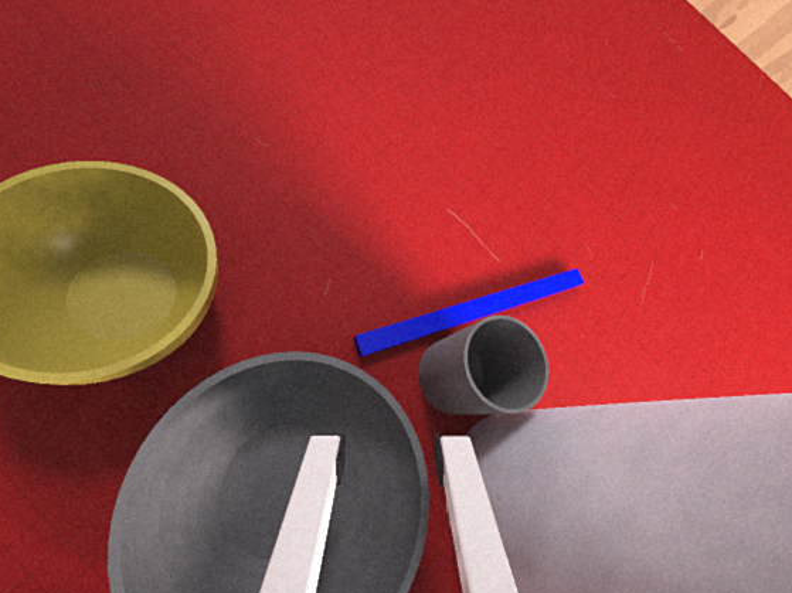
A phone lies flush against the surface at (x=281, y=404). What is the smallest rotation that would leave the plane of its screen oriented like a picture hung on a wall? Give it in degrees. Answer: 47°
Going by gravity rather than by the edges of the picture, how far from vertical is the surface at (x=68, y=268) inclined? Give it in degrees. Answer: 49°
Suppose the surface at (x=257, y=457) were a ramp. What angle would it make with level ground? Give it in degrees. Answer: 0°
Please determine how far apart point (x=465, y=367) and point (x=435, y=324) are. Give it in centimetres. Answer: 5.8 cm
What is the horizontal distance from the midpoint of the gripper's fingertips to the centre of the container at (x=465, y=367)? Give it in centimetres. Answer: 6.2 cm
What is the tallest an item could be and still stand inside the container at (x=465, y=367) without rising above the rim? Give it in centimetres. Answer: 5.4 cm
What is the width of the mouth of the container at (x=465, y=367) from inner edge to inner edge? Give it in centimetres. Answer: 3.9 cm
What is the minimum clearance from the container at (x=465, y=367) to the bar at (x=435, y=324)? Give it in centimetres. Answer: 0.5 cm
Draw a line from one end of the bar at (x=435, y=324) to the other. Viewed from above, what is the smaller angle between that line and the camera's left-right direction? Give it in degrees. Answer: 20°
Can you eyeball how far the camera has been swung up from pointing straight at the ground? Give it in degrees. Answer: 24°
